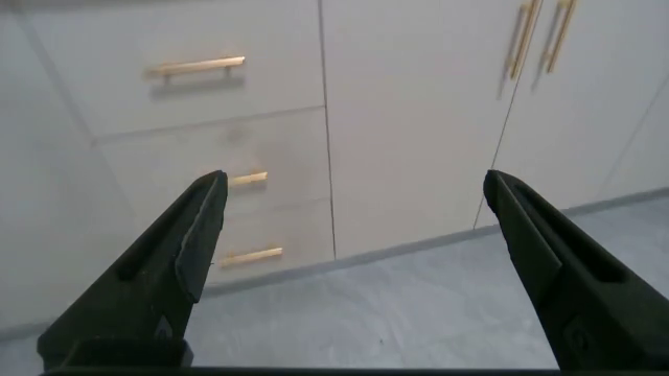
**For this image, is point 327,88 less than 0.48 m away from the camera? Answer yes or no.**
no

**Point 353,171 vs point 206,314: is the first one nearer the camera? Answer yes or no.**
yes

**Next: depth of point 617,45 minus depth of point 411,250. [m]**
-0.33

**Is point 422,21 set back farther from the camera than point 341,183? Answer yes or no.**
no

